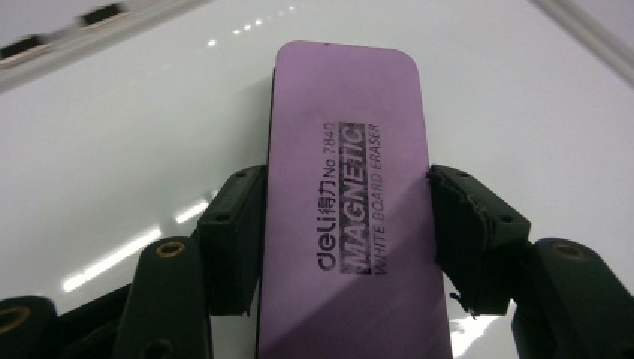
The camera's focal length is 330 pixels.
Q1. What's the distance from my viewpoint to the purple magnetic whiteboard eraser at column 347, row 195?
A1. Close to 8.7 cm.

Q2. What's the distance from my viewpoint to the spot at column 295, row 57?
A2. Close to 10.1 cm.

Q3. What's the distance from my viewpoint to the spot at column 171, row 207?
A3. Close to 12.0 cm.

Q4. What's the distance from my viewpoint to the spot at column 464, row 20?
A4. Close to 16.5 cm.

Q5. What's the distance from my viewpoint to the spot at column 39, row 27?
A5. Close to 14.7 cm.

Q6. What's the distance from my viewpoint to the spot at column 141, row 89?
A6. Close to 13.5 cm.

